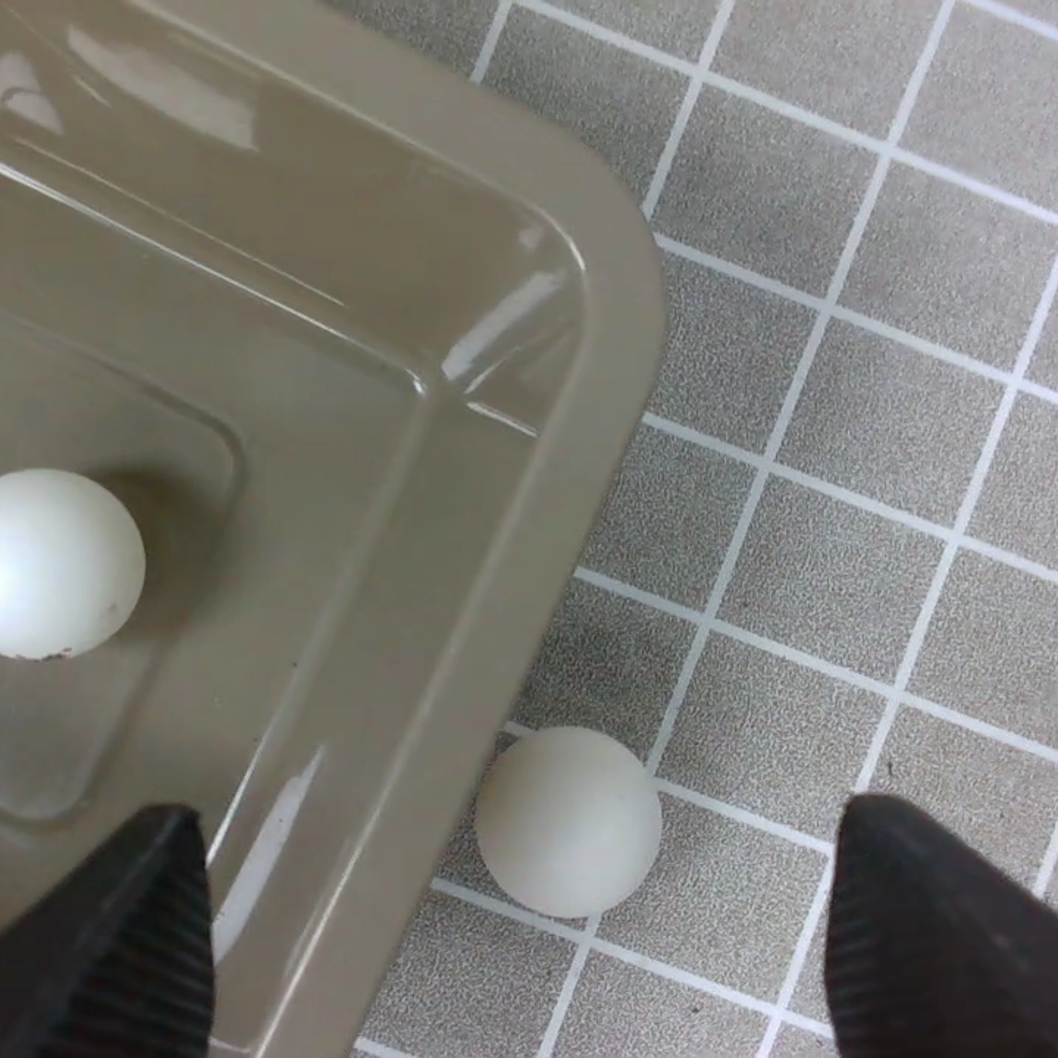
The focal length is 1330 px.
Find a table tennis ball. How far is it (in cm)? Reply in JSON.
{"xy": [569, 817], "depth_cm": 27.1}
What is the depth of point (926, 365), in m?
0.314
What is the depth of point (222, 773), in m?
0.303
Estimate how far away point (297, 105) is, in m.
0.221
